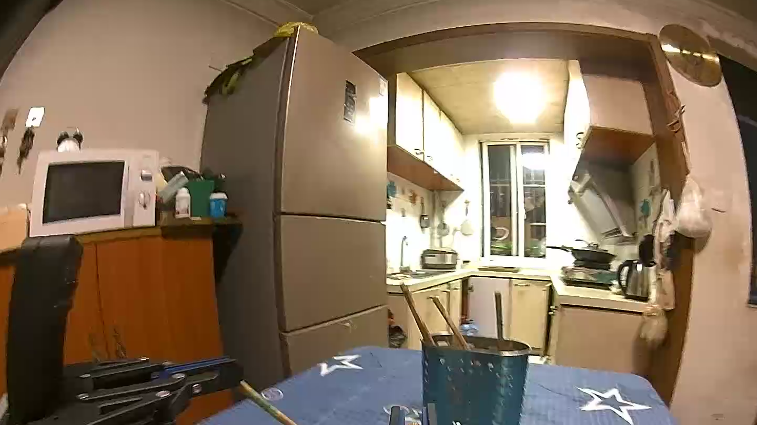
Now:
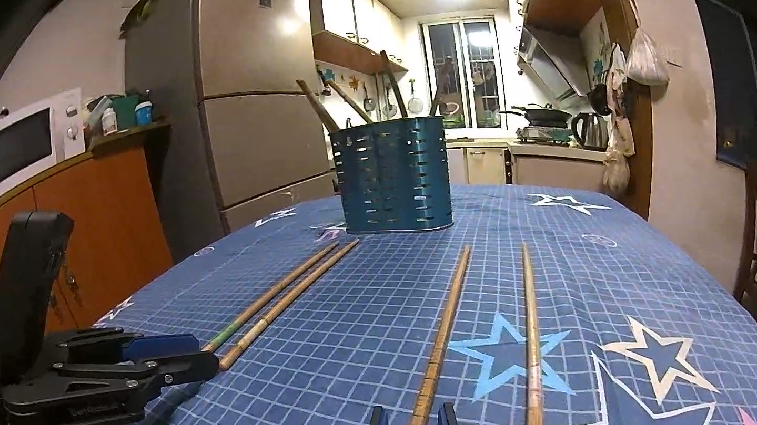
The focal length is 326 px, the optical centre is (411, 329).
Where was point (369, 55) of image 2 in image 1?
[432, 173]
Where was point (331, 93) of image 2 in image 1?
[392, 206]
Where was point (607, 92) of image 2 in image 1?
[654, 243]
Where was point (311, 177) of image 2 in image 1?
[369, 308]
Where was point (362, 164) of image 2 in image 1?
[449, 382]
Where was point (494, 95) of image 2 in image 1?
[542, 223]
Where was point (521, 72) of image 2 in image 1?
[570, 201]
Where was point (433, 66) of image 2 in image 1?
[488, 188]
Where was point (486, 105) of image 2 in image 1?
[534, 233]
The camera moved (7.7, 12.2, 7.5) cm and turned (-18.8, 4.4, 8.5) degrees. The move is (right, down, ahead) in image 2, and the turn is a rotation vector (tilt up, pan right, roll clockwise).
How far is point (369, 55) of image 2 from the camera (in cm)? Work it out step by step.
Match in image 1: (432, 173)
Lens distortion: too large to triangulate
Depth by eye ~ 186.0 cm
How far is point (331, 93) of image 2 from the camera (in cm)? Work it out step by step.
Match in image 1: (392, 206)
Lens distortion: too large to triangulate
Depth by eye ~ 202.6 cm
